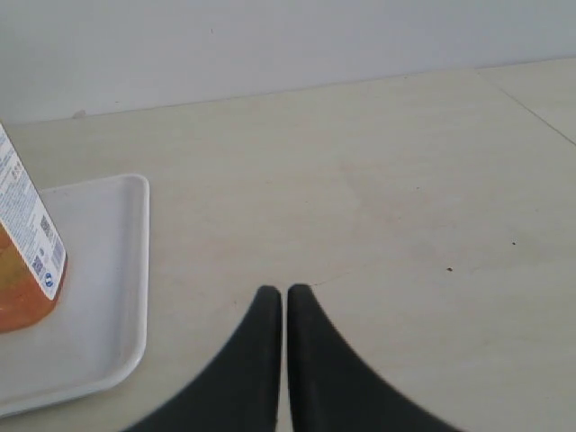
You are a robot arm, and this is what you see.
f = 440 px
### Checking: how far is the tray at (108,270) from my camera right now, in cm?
Approximately 38.1 cm.

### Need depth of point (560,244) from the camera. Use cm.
Approximately 36.6 cm.

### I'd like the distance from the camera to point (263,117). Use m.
Approximately 0.609 m.

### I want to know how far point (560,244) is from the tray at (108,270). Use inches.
Approximately 14.8 in.

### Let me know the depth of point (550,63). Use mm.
Approximately 687 mm.

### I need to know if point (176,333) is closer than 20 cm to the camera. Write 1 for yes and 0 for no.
0

